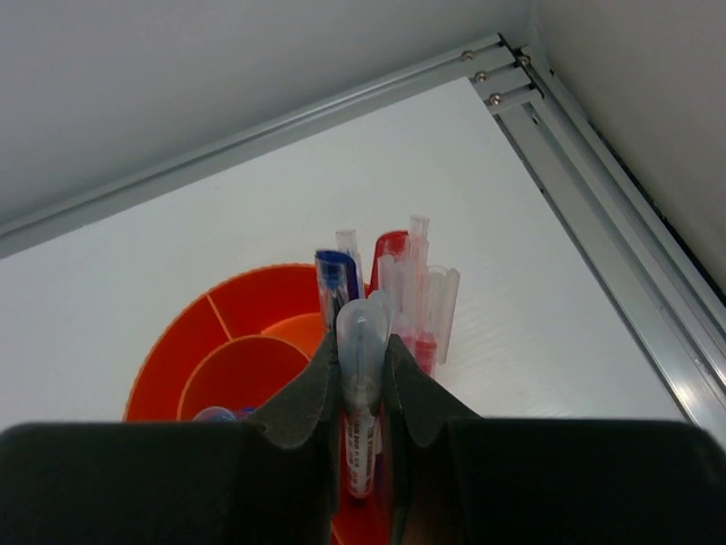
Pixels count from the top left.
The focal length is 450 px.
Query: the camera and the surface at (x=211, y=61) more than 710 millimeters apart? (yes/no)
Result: No
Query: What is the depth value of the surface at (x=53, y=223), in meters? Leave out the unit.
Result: 0.409
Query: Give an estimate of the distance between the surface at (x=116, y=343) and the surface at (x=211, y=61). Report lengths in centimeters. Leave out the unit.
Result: 23.7
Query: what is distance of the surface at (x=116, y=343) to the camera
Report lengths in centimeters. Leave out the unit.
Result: 33.3
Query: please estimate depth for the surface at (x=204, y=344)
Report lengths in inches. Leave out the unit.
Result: 9.5
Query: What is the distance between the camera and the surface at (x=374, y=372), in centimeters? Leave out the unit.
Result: 12.0
